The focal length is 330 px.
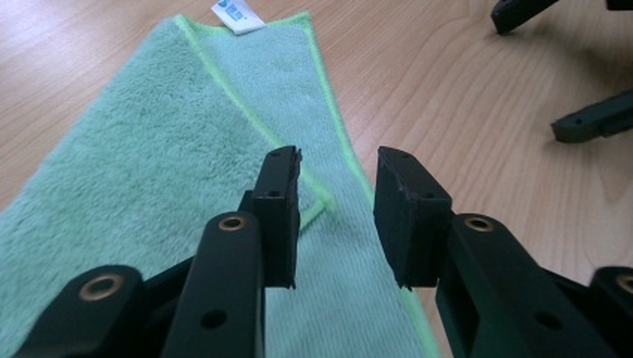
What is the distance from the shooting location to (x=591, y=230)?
6.49 inches

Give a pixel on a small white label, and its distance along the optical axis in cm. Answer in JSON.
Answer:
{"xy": [238, 17], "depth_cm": 22.9}

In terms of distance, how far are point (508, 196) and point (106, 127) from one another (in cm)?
22.2

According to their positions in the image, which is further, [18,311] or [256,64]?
[256,64]

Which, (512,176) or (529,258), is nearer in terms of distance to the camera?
(529,258)

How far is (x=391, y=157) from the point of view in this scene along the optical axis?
0.104m

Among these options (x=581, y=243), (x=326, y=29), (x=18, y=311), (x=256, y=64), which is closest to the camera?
(x=18, y=311)

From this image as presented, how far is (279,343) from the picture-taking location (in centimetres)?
13.3

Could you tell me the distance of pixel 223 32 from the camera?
0.221 meters

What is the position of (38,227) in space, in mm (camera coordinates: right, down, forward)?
(-131, 23, 151)

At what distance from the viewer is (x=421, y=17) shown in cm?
24.0

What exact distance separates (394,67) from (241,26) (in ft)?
0.360

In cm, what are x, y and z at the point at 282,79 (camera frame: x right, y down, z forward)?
(-2.1, -6.2, 20.2)

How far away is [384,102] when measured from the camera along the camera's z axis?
0.198m

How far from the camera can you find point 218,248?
6.7 centimetres

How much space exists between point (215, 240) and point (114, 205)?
11.8 cm

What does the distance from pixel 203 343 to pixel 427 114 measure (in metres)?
0.182

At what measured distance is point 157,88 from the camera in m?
0.192
